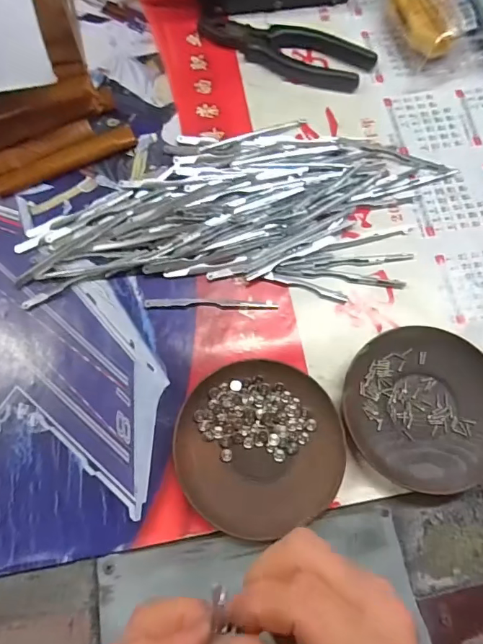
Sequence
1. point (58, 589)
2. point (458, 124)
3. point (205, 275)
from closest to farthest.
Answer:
point (58, 589) < point (205, 275) < point (458, 124)

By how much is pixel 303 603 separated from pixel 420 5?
0.483 m

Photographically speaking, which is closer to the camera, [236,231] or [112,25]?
[236,231]

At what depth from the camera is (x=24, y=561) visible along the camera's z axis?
293 millimetres

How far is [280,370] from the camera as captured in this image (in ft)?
1.086

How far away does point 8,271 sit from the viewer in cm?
35.9

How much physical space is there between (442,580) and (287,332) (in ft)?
0.649

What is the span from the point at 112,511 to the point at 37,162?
0.292m

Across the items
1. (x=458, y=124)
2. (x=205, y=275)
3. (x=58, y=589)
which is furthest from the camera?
(x=458, y=124)

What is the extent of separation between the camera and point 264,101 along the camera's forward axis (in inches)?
16.50

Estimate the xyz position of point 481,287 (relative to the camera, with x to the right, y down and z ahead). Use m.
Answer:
(0.197, -0.029, 0.369)

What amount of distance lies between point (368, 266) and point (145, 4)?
34.3 centimetres

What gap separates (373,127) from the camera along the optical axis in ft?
1.354

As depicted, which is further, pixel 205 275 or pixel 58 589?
pixel 205 275

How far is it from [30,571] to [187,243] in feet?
0.826

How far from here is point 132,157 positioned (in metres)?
0.395

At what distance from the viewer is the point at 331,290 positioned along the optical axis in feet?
1.182

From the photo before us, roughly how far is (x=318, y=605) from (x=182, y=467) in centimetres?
15.3

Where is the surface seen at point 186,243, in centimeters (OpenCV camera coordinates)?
(-4.4, -6.2, 35.6)

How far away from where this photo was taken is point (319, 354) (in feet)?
1.133

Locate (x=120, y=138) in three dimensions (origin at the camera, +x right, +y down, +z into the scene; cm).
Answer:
(-10.7, -16.2, 39.7)

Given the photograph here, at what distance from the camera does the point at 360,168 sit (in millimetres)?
389

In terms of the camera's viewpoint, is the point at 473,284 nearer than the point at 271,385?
No
